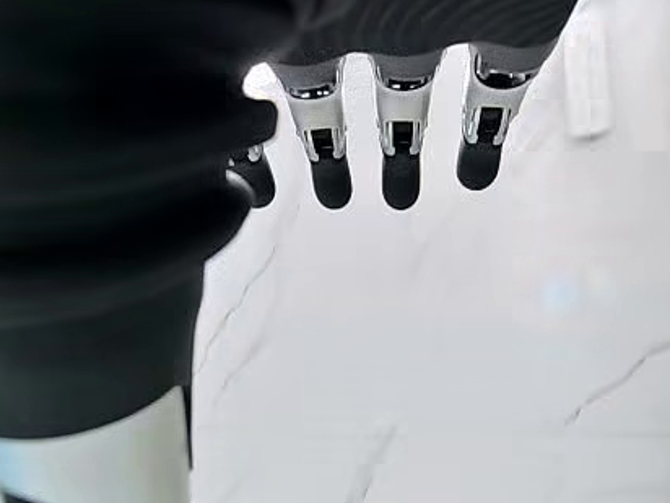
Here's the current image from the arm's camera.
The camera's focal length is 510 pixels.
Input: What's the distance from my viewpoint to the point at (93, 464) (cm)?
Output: 7.1 cm
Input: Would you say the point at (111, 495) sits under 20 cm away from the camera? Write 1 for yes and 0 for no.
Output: 1
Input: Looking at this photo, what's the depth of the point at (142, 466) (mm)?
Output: 74 mm
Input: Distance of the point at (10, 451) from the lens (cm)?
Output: 7.0 cm
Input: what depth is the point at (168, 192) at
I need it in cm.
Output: 6.3 cm
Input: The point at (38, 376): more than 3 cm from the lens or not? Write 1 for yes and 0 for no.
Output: 1
